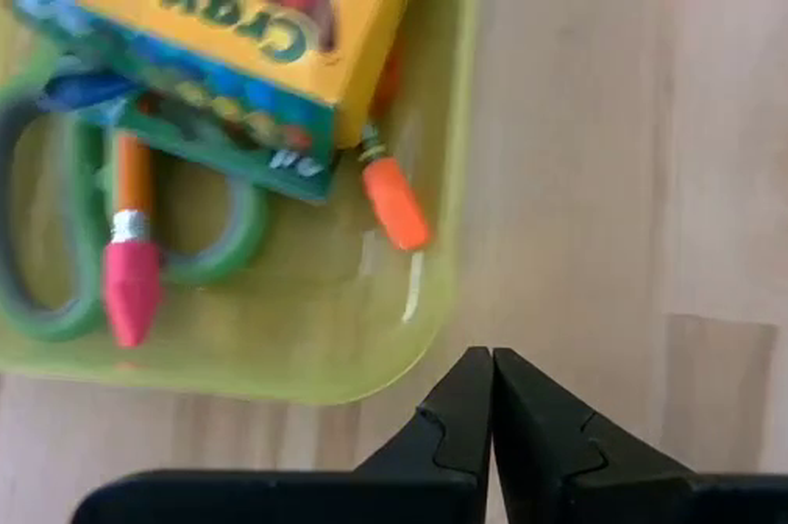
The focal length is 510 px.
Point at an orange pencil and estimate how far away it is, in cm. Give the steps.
Position in the image: (131, 287)
Endpoints: (131, 136), (131, 345)
Span in the image = 345 − 136 = 209 px
Actual span ≈ 5.3 cm
Depth = focal length × actual span ÷ span in the image = 510 × 5.3 ÷ 209 = 12.9 cm
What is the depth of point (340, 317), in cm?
13.9
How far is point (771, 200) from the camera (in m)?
0.148
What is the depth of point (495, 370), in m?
0.092
